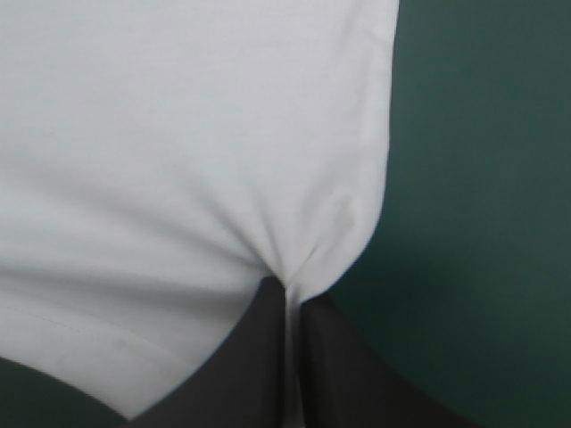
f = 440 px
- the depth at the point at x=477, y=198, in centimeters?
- 15.7 cm
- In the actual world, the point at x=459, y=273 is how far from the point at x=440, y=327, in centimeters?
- 2.1 cm
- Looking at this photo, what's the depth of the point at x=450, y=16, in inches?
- 6.2 in
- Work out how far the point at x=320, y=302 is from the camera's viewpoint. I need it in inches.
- 4.0 in
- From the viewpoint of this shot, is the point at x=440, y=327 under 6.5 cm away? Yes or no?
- no
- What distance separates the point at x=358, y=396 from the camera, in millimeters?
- 67 mm
